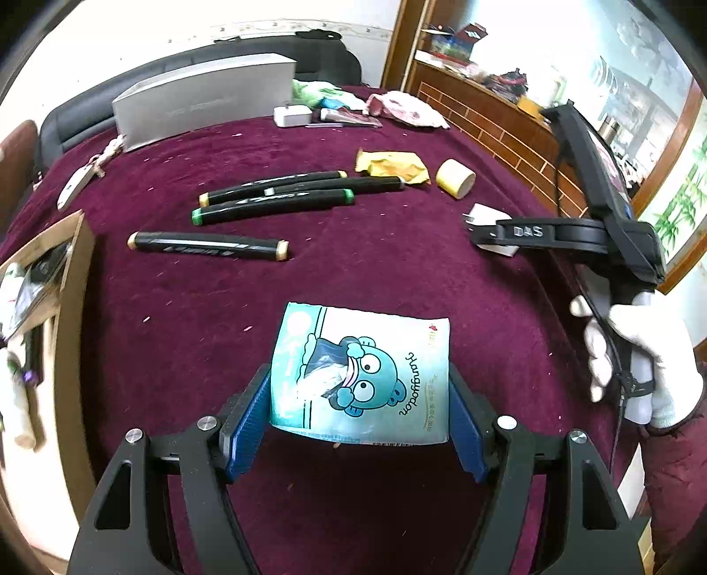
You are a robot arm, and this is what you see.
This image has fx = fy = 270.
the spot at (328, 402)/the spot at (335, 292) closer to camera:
spot at (328, 402)
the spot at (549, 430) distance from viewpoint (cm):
15.3
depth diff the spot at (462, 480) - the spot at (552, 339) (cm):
-7.1
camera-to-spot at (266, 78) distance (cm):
28.7
